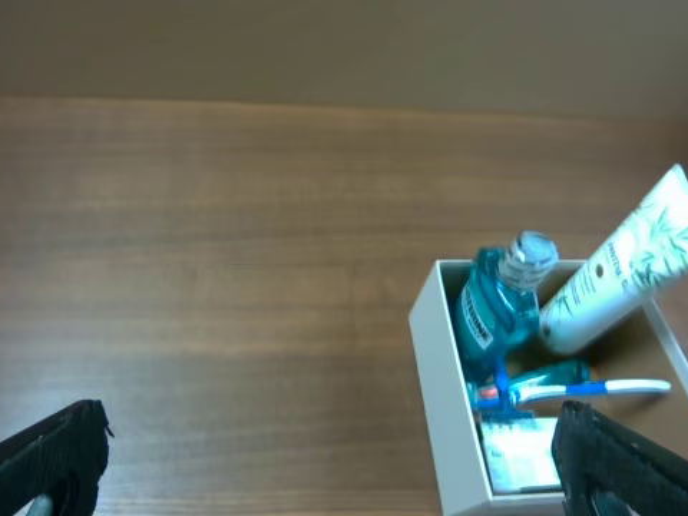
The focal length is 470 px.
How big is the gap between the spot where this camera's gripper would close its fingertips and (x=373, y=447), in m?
0.331

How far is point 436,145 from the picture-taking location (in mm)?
639

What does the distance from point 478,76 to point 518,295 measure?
41.3 centimetres

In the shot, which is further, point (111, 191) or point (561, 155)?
point (561, 155)

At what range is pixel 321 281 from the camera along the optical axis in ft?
1.611

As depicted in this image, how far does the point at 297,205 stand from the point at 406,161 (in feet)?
0.542

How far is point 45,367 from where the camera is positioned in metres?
0.406

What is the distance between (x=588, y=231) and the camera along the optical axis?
0.576 m

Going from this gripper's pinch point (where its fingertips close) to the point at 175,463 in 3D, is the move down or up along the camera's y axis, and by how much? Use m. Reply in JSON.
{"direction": "down", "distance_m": 0.133}

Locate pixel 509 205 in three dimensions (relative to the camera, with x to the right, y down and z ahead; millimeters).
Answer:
(207, -65, 588)

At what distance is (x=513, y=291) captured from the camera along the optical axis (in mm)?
340

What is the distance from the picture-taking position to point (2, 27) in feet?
1.742

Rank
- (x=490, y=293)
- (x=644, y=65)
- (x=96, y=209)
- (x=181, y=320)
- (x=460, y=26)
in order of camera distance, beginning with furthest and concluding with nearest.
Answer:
(x=644, y=65), (x=460, y=26), (x=96, y=209), (x=181, y=320), (x=490, y=293)

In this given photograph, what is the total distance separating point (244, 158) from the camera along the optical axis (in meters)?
0.585

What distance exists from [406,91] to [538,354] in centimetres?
39.3

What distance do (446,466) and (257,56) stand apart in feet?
1.687

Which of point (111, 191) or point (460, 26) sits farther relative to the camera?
point (460, 26)

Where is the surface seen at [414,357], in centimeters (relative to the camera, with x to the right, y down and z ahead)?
(6.8, 9.7, 45.2)

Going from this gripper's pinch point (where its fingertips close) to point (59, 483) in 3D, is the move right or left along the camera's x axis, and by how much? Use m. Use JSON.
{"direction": "left", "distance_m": 0.047}

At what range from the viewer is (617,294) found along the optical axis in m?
0.357

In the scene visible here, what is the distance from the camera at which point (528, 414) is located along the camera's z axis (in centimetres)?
39.3

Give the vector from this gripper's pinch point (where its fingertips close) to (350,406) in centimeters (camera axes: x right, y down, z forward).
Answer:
(0.9, 9.9, 32.2)

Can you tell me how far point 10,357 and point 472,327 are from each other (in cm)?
40.8

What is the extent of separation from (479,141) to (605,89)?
0.205 m

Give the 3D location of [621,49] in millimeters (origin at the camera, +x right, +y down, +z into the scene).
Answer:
(370, -278, 623)

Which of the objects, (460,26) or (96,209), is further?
(460,26)

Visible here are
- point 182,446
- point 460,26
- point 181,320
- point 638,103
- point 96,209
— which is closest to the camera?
point 182,446
